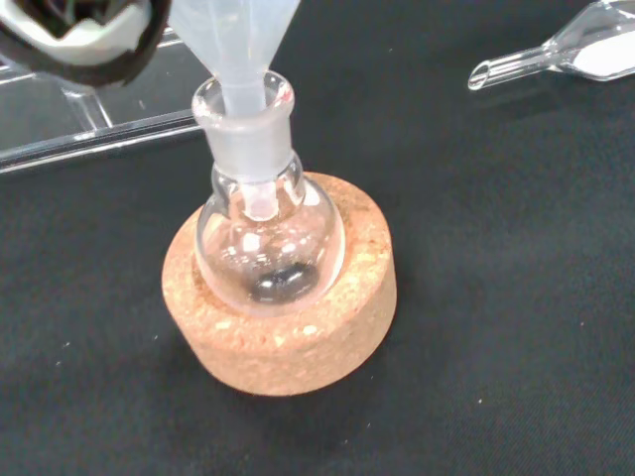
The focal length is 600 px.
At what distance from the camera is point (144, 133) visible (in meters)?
0.31

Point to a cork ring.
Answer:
(283, 333)

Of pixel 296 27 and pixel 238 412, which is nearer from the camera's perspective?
pixel 238 412

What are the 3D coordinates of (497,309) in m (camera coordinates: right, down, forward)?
(0.061, 0.025, 0.210)

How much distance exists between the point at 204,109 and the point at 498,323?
12.1 cm

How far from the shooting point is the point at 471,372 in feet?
0.64

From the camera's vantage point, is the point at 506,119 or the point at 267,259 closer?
the point at 267,259

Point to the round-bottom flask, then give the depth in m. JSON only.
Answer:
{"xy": [269, 236], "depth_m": 0.182}

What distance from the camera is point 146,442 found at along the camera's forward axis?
198 millimetres

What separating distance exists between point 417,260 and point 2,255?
18.2cm

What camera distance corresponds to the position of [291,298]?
7.32 inches

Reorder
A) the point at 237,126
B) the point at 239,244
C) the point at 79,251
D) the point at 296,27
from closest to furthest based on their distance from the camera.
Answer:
the point at 237,126 → the point at 239,244 → the point at 79,251 → the point at 296,27

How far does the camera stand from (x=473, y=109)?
28.6cm

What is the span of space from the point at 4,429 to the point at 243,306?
98 millimetres

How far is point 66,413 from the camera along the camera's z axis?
210 mm

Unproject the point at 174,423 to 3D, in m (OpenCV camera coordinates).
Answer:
(-0.048, 0.061, 0.201)

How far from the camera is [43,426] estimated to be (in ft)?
0.68

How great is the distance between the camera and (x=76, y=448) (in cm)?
20.0

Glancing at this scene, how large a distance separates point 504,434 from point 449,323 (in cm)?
4.2
